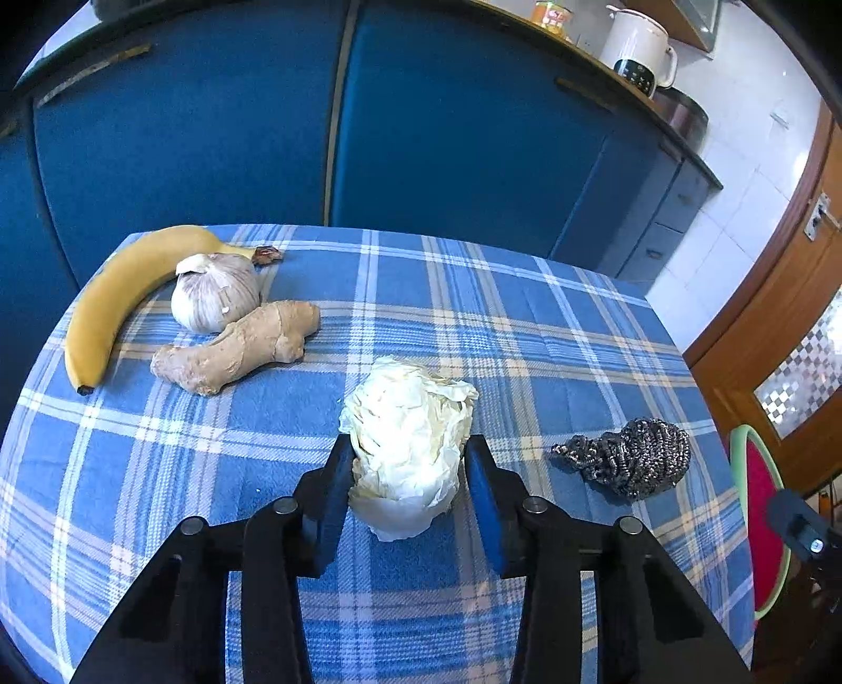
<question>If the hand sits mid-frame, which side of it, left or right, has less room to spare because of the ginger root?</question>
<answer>left</answer>
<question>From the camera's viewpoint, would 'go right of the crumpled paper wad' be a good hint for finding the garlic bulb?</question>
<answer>no</answer>
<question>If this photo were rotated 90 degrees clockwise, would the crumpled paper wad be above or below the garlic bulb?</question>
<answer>below</answer>
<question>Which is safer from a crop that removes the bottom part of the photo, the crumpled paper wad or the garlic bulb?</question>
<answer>the garlic bulb</answer>
